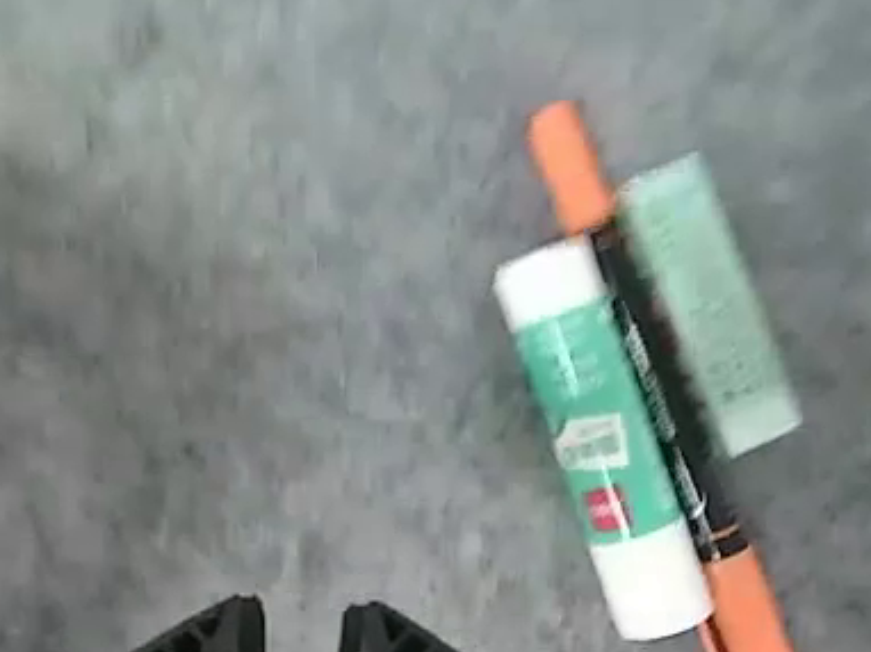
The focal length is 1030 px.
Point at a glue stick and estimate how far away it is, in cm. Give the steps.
Position in the image: (552, 295)
Edge pixels: (537, 252), (671, 635)
Size in pixels = √((671 − 537)² + (635 − 252)²) = 406 px
True size ≈ 8.4 cm
Depth = focal length × true size ÷ size in pixels = 1030 × 8.4 ÷ 406 = 21.3 cm
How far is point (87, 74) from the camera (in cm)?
22.5
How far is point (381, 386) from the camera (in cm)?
22.6
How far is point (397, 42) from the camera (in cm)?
22.7
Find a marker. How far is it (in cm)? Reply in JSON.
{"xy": [746, 641], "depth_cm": 21.8}
